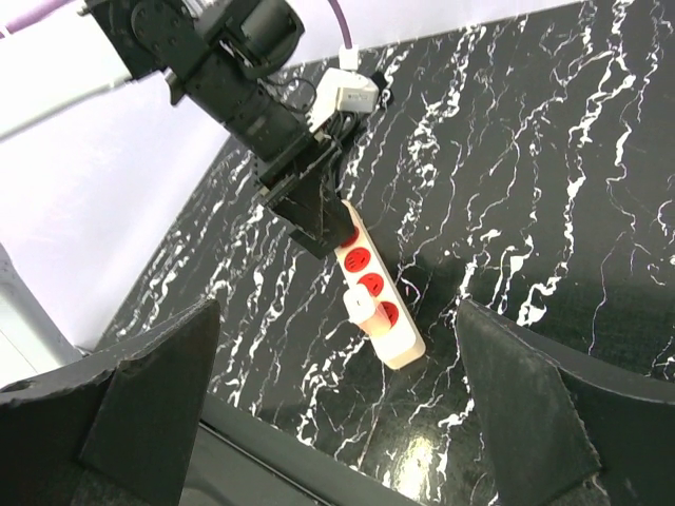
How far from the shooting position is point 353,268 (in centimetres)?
50.7

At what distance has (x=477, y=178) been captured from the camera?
0.525 m

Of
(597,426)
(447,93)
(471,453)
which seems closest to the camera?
(597,426)

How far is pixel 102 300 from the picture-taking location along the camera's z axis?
822 mm

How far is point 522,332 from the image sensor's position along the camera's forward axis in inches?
4.26

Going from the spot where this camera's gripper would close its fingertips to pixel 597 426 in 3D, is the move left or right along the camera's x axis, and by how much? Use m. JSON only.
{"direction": "right", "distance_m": 0.044}

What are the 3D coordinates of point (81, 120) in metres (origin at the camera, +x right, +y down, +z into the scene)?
(-0.477, -0.251, 0.750)

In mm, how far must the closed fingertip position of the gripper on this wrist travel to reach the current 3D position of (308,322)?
396

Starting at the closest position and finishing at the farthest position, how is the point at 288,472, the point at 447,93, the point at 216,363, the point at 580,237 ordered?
the point at 580,237 → the point at 288,472 → the point at 216,363 → the point at 447,93

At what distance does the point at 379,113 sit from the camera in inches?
27.55

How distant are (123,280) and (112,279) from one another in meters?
0.024

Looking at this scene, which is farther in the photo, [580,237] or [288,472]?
[288,472]

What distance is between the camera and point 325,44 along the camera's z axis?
2.877ft

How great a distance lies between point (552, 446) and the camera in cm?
8.2

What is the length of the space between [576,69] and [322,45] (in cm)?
53.4

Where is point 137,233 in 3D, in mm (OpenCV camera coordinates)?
(-427, -50, 859)

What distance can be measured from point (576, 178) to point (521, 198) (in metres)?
0.060

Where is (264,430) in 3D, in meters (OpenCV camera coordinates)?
(-0.092, 0.206, 0.489)

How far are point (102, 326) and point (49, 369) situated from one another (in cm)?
41.4

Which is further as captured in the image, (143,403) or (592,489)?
(143,403)

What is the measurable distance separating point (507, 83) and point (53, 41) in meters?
0.542

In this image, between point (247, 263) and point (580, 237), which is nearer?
point (580, 237)

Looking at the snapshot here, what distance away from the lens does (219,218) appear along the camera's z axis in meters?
0.771

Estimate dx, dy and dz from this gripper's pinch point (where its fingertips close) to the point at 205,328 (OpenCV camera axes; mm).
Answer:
(-43, 4, -14)

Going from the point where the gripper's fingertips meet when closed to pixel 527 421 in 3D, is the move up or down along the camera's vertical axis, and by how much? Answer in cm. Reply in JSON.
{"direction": "down", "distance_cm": 1.8}

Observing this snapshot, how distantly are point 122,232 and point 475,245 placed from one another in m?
0.700

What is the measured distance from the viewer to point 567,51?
563 millimetres
